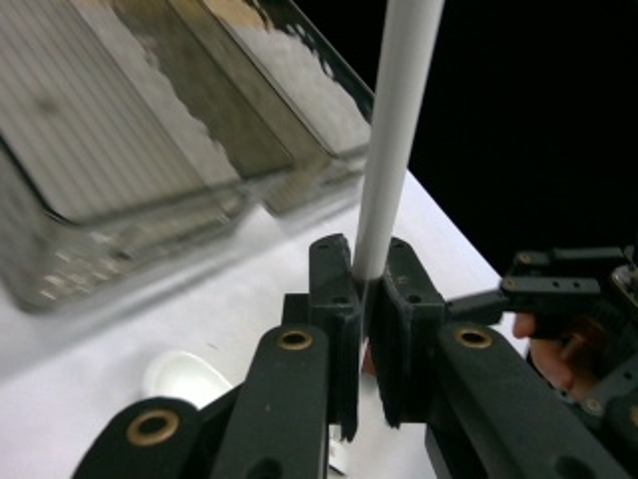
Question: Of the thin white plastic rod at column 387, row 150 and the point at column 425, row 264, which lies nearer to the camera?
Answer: the thin white plastic rod at column 387, row 150

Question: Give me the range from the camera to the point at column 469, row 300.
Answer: 224 millimetres

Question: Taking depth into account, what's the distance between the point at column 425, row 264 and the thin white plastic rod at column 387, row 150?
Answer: 402 millimetres

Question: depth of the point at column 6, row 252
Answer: 190 millimetres

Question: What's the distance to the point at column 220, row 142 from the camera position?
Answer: 306 millimetres

